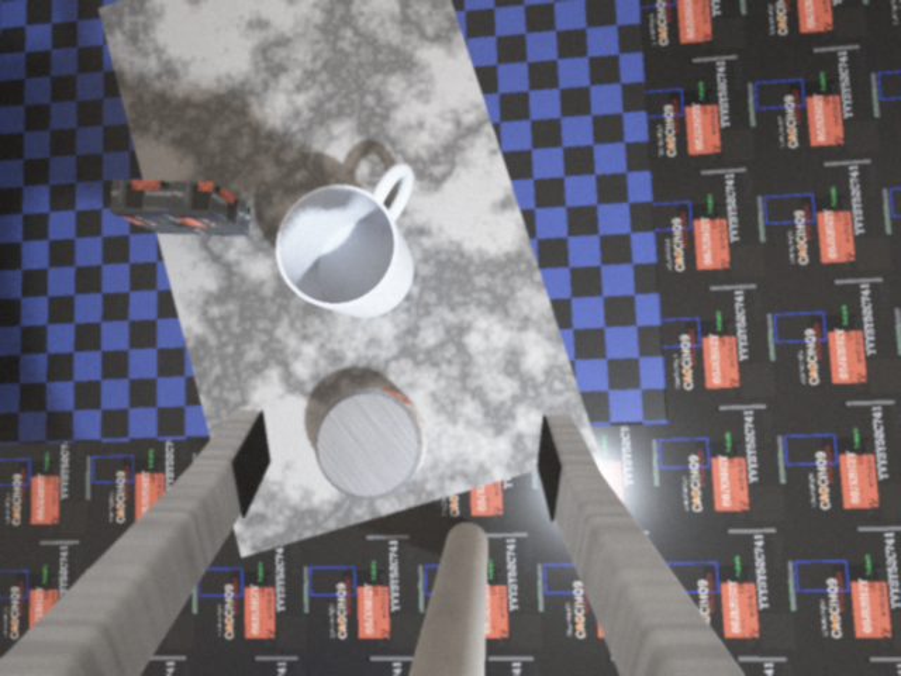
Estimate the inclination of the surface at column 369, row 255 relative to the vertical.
Around 90°.
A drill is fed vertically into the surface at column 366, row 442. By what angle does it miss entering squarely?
Around 0°.
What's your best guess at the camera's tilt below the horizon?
Around 84°.
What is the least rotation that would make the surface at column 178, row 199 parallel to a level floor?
Around 0°.
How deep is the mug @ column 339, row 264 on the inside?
Around 8 centimeters.
